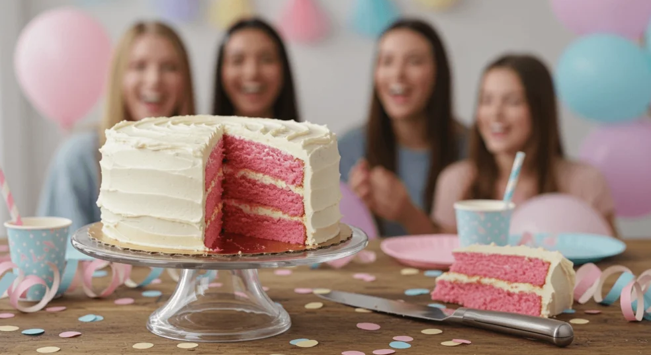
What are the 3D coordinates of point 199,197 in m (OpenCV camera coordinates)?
(-0.28, 0.04, 1.72)

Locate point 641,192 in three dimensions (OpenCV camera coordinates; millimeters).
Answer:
(1554, 75, 3853)

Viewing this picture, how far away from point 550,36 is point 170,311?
150 inches

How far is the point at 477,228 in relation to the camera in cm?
215

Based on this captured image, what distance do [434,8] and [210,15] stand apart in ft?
4.59

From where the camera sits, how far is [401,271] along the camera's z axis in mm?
2125

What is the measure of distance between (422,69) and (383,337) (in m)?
3.00

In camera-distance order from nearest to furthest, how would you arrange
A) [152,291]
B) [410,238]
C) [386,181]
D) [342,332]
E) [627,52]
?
[342,332]
[152,291]
[410,238]
[627,52]
[386,181]

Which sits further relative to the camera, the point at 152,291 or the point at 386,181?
the point at 386,181

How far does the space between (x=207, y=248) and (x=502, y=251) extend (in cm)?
68

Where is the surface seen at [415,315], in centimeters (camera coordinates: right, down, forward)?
(19, 29, 163)

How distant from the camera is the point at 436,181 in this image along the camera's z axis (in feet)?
14.7

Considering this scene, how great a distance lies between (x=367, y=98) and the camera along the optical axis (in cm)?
493

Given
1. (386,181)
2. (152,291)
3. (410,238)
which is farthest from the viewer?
(386,181)

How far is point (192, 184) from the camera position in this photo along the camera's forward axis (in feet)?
5.63

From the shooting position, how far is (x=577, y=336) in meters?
1.55

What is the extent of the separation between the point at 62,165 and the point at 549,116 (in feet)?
8.36

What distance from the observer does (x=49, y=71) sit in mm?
3996

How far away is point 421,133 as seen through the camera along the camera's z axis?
4.47 metres

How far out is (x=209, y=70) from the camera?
16.3 feet

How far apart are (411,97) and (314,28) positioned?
2.87 ft

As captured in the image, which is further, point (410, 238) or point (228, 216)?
point (410, 238)

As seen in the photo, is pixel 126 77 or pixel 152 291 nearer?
pixel 152 291
